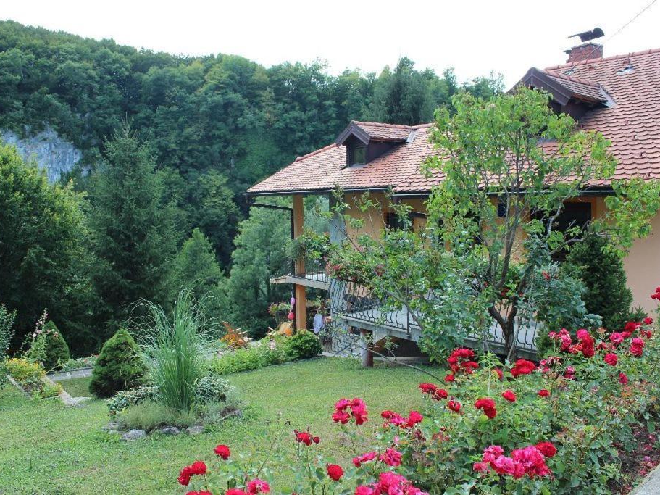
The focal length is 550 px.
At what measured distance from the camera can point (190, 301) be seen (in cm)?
773

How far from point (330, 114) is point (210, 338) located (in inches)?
1711

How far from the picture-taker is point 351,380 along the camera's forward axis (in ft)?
31.4

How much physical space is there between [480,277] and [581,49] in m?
12.2

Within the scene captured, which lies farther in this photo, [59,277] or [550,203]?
[59,277]

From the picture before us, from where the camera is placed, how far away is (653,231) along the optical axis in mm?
8797

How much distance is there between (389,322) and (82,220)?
49.2 ft

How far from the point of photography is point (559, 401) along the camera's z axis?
3.40 metres

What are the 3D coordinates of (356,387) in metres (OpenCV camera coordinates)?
(0.41, 2.22, 8.79)

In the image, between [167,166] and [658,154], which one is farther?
[167,166]

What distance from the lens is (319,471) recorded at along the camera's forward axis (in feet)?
8.46

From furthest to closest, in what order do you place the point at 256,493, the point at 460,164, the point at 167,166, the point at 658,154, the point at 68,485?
the point at 167,166 > the point at 658,154 > the point at 460,164 > the point at 68,485 > the point at 256,493

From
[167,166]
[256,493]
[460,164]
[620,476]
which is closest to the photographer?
[256,493]

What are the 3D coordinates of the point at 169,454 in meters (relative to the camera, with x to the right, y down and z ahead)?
(-1.68, 2.15, 5.73)

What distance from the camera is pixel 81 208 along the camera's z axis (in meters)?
24.2

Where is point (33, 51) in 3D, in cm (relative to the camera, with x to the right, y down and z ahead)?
(-2427, -1608, 4470)

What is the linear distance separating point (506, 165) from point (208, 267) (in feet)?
110

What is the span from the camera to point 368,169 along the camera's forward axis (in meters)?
15.1

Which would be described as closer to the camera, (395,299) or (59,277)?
(395,299)

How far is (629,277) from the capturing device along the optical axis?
9.18m

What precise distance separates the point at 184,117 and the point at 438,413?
4889cm

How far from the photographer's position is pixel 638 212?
5434 millimetres

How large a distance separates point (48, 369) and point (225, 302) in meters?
21.0
